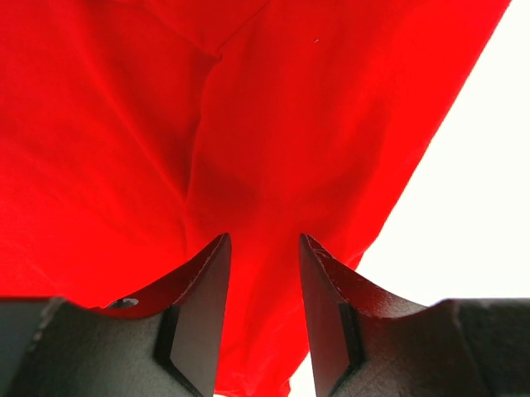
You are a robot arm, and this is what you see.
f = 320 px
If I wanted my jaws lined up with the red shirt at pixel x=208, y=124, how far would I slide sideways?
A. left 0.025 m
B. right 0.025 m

A. left 0.025 m

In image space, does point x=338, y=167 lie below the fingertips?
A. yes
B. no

B. no

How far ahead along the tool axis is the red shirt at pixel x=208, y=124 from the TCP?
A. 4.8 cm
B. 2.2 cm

A. 4.8 cm

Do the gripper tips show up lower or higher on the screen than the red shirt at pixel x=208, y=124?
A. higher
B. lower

B. lower

